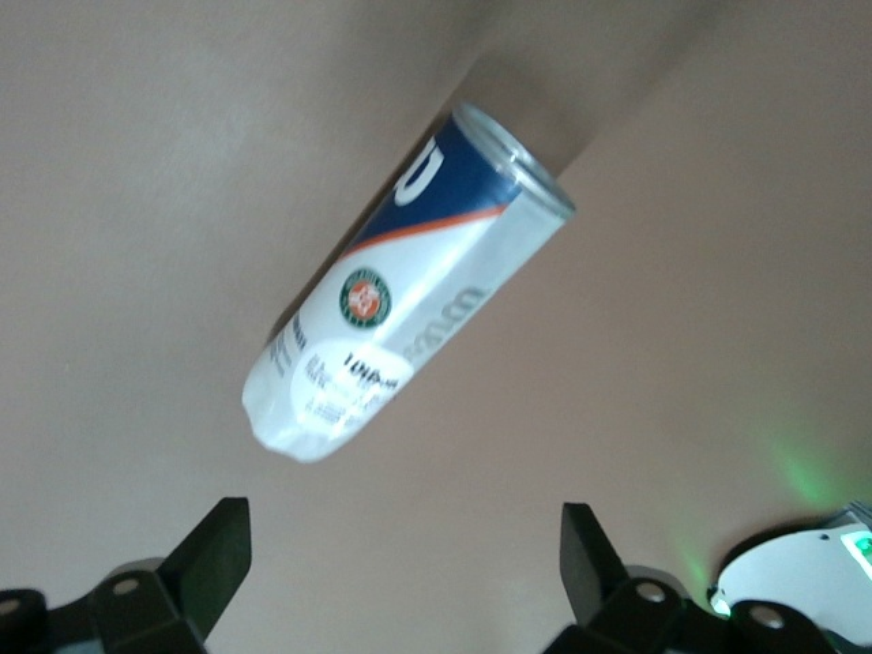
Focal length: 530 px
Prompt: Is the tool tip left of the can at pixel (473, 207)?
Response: Yes.

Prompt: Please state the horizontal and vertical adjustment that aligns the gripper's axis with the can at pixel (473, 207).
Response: Right by 0.024 meters, up by 0.110 meters.

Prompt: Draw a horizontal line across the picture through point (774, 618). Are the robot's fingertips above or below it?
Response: Above.

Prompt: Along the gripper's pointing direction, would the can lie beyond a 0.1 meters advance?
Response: No.

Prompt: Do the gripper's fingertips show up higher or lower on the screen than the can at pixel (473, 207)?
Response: Lower.

